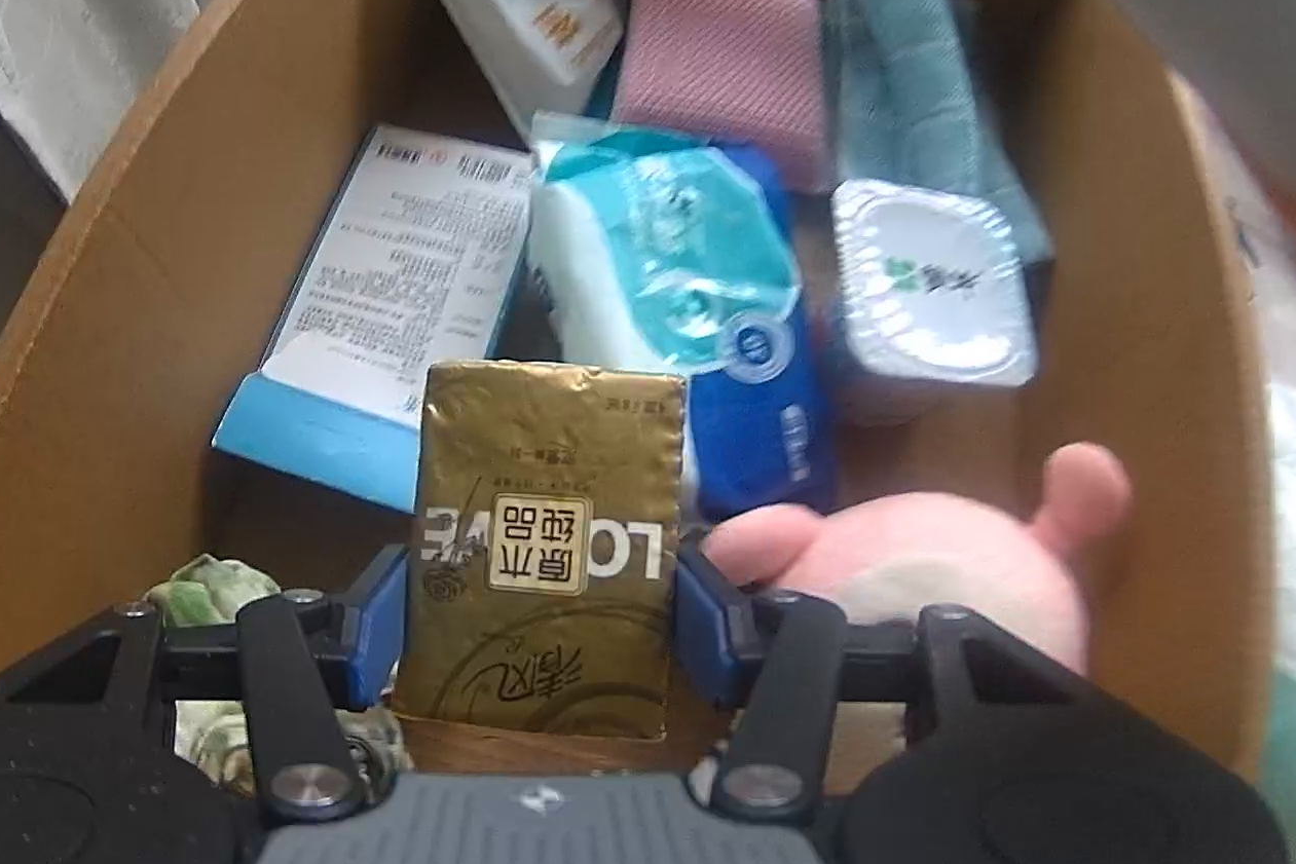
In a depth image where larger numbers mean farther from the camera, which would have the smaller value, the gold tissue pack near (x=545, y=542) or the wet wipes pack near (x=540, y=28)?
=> the gold tissue pack
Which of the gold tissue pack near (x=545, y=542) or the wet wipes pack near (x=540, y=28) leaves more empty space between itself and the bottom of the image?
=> the wet wipes pack
